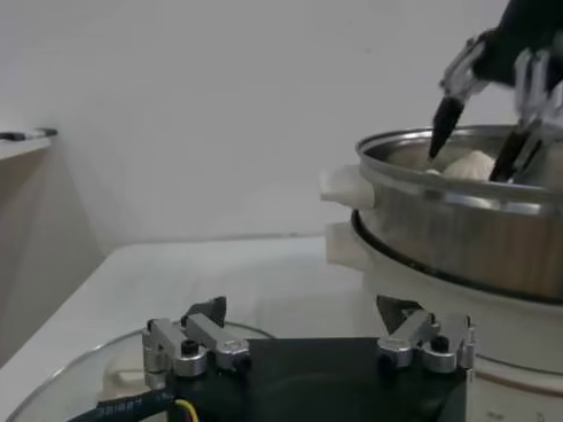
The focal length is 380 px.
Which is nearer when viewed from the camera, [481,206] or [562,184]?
[481,206]

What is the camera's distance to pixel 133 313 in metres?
0.497

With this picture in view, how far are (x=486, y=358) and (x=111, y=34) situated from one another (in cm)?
67.0

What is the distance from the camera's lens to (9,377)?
0.397 meters

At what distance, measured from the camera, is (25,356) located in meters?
0.427

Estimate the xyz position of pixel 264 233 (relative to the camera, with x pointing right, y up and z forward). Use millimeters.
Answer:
(-33, -43, 718)

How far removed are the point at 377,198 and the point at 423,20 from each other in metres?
0.439

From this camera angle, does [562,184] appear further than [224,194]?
No

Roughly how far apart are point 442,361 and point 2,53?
775mm

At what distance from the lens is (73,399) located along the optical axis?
0.362 m

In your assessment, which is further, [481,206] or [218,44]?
[218,44]

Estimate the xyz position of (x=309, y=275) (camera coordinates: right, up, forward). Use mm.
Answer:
(42, -99, 575)

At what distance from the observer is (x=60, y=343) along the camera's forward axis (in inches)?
17.54

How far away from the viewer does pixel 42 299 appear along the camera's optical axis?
29.95 inches

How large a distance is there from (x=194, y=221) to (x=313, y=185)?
234 millimetres

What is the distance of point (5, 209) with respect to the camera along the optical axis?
70.1 cm

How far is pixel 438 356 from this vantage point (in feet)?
0.480

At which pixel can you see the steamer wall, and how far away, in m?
(509, 231), 0.227 m
